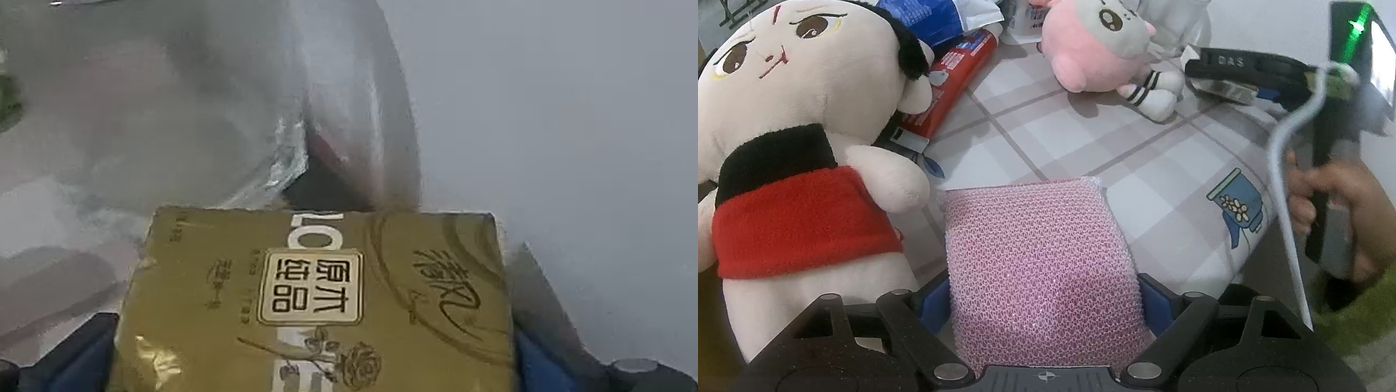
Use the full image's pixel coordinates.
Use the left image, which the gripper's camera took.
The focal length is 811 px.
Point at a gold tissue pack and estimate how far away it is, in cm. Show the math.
Location: (318, 336)
Edges: (114, 344), (515, 350)
Size in the image = √((515 - 114)² + (350 - 344)²) = 401 px
Physical size ≈ 6.0 cm
Depth = focal length × physical size / size in the image = 811 × 6.0 / 401 = 12.1 cm
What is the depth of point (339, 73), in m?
0.21
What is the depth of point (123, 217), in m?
0.20
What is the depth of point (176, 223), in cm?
13.3
